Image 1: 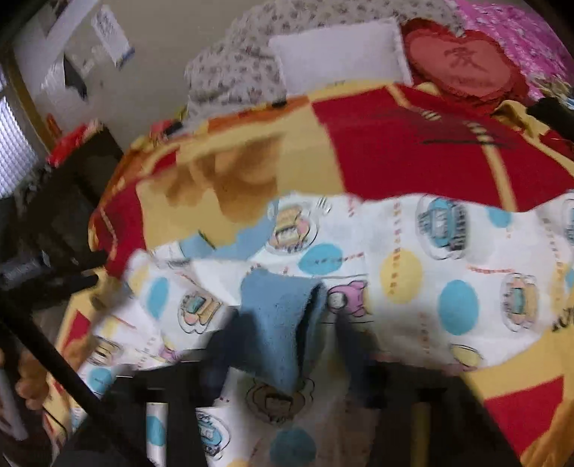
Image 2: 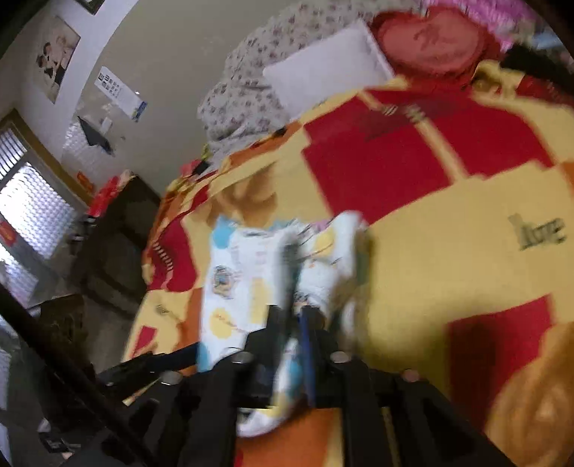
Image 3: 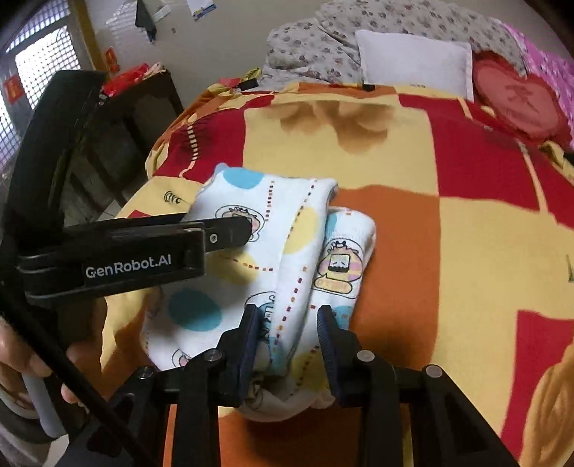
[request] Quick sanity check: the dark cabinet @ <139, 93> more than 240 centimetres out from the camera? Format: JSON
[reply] {"answer": false}
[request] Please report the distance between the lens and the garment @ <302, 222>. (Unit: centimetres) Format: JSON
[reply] {"answer_cm": 13.1}
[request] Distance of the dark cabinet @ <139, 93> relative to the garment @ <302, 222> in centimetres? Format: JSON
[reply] {"answer_cm": 169.5}
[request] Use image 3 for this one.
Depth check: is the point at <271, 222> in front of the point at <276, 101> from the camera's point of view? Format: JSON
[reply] {"answer": true}
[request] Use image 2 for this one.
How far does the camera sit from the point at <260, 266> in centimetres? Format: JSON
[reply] {"answer_cm": 14.4}
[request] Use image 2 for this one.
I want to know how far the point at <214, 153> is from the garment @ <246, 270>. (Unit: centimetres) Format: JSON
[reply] {"answer_cm": 94.1}
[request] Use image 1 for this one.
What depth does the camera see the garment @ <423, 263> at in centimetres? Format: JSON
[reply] {"answer_cm": 12.0}
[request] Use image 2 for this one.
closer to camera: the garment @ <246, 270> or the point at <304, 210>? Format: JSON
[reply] {"answer": "garment @ <246, 270>"}
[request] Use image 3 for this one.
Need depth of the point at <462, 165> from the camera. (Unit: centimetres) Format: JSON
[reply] {"answer_cm": 17.6}
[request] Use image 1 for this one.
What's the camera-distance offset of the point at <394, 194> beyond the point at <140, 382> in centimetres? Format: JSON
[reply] {"answer_cm": 8.8}
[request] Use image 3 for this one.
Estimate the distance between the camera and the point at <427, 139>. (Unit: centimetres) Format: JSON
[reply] {"answer_cm": 19.9}
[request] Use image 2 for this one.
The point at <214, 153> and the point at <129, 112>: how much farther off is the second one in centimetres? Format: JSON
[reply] {"answer_cm": 17.5}
